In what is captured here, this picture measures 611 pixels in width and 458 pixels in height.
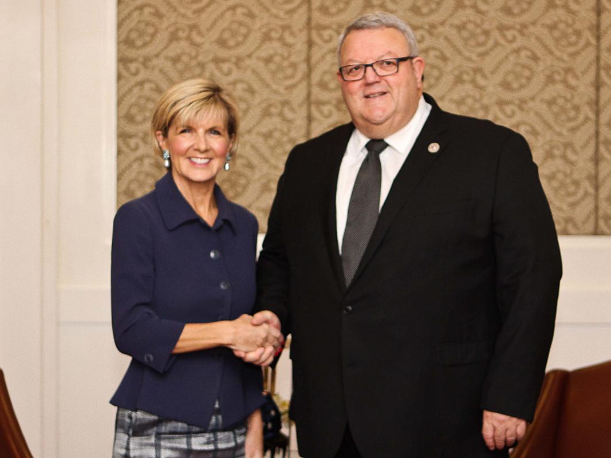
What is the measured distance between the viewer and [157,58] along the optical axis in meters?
3.81

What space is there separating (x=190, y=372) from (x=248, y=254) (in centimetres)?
38

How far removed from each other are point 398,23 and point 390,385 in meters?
1.02

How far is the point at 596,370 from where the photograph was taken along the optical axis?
2236 mm

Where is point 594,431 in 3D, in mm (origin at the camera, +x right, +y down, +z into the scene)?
(793, 557, 2152)

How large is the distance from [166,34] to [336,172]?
6.09 feet

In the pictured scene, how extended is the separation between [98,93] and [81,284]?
921 millimetres

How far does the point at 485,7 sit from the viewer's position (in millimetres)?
3786

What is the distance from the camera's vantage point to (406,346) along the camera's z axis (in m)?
2.08

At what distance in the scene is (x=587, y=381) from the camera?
2.23 metres

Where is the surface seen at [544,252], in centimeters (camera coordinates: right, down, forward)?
(62, 6, 205)

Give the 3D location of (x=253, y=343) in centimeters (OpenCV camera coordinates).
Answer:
(-14, 30, 208)

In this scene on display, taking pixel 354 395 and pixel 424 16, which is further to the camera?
pixel 424 16

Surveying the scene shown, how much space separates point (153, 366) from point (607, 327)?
8.20 feet

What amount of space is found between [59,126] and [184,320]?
6.68 ft

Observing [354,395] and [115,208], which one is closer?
[354,395]

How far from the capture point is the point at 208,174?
2.14 m

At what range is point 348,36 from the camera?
229cm

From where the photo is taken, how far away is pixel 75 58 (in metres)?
3.75

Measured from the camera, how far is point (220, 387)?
6.74 feet

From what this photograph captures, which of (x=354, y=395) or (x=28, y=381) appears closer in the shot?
(x=354, y=395)
